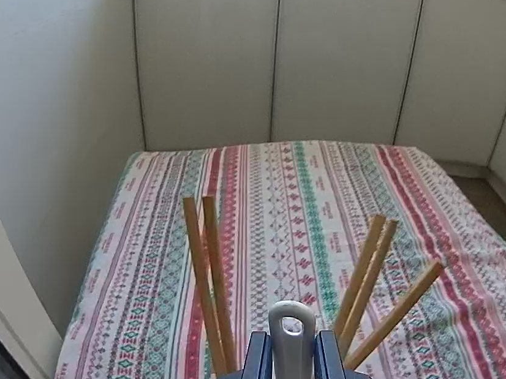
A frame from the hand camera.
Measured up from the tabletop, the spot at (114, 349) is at zero centimetres.
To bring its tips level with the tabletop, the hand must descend twenty-two centimetres.
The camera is thirty-three centimetres above the tabletop.
